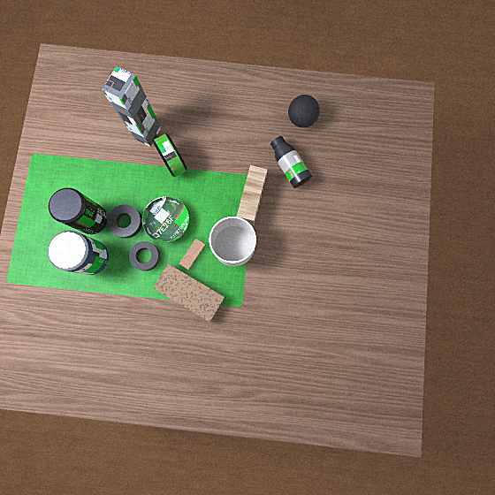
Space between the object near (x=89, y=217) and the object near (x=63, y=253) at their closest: 0.4 in
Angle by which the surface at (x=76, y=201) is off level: 1°
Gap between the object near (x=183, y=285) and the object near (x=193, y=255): 0.4 in
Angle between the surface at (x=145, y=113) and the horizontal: 90°
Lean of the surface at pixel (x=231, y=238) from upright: 90°
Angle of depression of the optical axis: 81°
